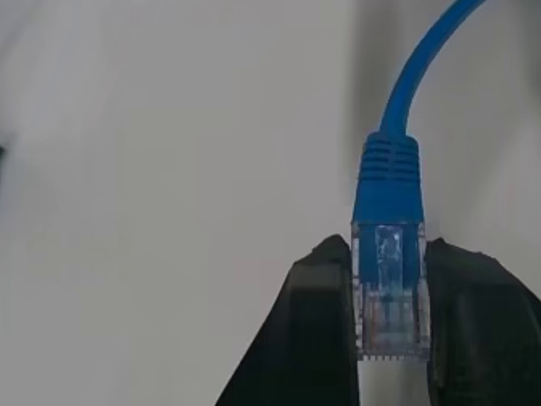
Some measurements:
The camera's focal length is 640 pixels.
Width-wise, the plug located at (388, 226) comes in at 11 millimetres.
The plug located at (388, 226) has a depth from the camera of 94 millimetres.
